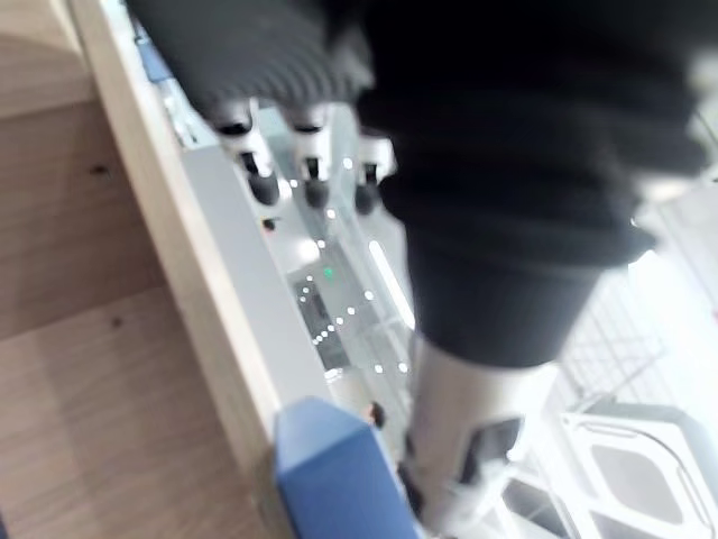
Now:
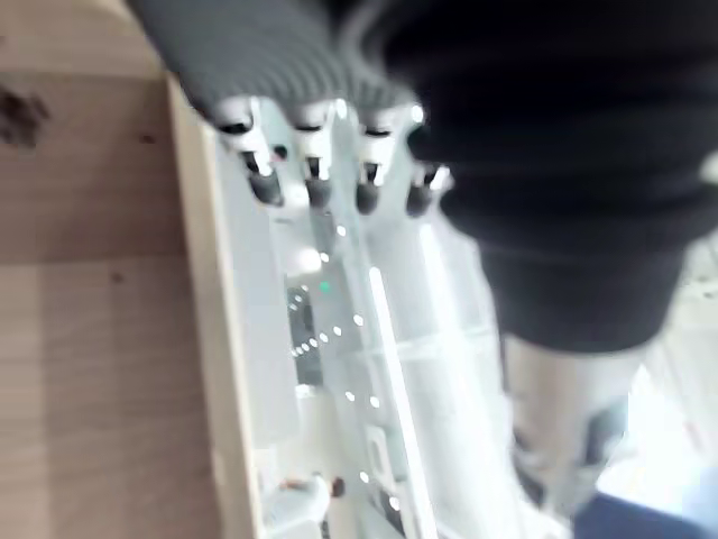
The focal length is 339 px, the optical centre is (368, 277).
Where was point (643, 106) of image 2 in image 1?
on the gripper
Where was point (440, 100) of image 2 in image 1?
on the gripper
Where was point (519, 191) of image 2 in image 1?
on the gripper
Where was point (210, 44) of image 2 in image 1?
on the gripper
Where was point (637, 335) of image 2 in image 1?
on the gripper
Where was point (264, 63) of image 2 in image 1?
on the gripper
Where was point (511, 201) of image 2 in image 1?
on the gripper
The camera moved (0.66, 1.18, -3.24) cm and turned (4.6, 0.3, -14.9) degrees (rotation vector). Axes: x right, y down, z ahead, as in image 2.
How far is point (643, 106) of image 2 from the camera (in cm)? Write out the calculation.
Same point in image 1: it moves with the camera, so can't triangulate
Depth by eye: about 4.5 cm
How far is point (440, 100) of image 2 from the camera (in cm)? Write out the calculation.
Same point in image 1: it moves with the camera, so can't triangulate
Depth by eye: about 5.3 cm
